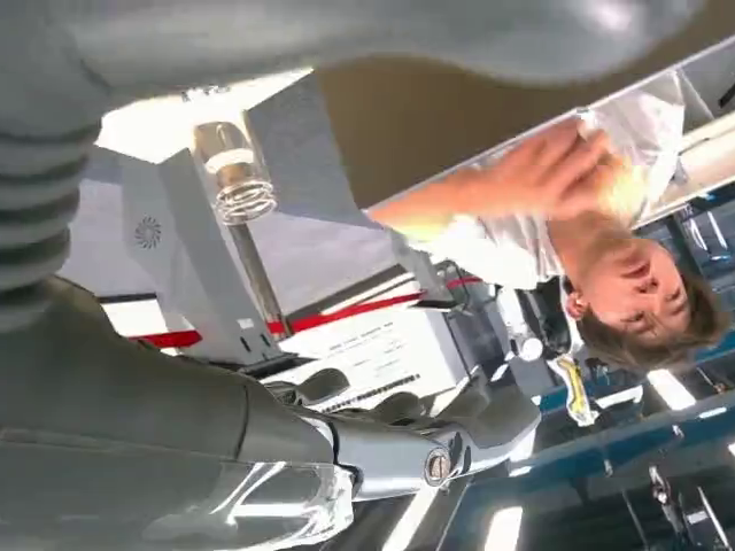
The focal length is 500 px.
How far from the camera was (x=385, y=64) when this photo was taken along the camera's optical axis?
12.03 inches

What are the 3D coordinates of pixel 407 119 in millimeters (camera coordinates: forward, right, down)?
(288, 24, -90)

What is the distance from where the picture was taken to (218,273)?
4.933 feet

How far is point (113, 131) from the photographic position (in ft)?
1.81

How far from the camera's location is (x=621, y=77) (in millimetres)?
242

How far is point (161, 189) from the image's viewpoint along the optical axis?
147.4cm

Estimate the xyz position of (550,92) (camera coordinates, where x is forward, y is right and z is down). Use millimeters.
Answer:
(256, 97, -97)

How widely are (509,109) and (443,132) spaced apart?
0.04 metres

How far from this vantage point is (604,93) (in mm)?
244

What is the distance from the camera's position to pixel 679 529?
1.82 m

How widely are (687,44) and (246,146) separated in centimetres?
39.5

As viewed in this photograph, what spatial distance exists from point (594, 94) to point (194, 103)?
400 millimetres

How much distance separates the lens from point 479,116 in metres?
0.27

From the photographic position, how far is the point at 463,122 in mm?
272

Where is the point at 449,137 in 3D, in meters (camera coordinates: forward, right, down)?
(0.274, 0.046, -0.077)
